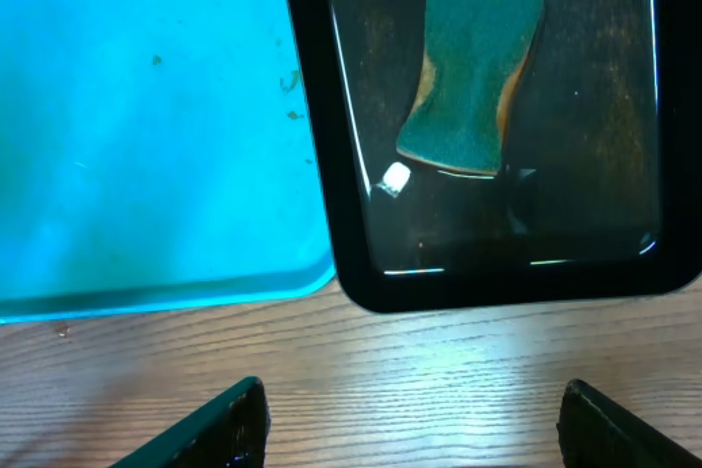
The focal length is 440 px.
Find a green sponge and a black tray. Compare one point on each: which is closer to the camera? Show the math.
Green sponge: pixel (471, 81), depth ≈ 21.8 cm
Black tray: pixel (525, 283), depth ≈ 25.4 cm
Comparison: 21.8 < 25.4
Closer: green sponge
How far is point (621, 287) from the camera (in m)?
0.23
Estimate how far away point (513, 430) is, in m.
0.29
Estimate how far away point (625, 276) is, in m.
0.24
